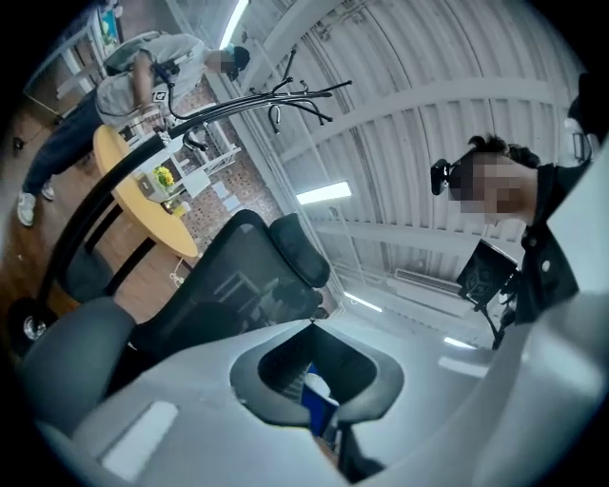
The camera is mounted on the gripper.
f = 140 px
What depth would a depth sensor at the camera report for point (197, 136)?
=> Approx. 1.8 metres.
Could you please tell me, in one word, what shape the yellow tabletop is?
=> Round
How far away does point (286, 248) sit from the point where this was shot?
=> Approx. 0.5 metres.
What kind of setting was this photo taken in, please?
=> An indoor workspace
which one closer to camera, the backrest near (228, 284) or point (251, 126)?
=> The backrest near (228, 284).
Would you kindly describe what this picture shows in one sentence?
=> This wide-angle view shows a dark mesh office chair, a yellow table, a black stand with branching hooks and two people with blurred faces beneath a ribbed ceiling with bright strip lights.
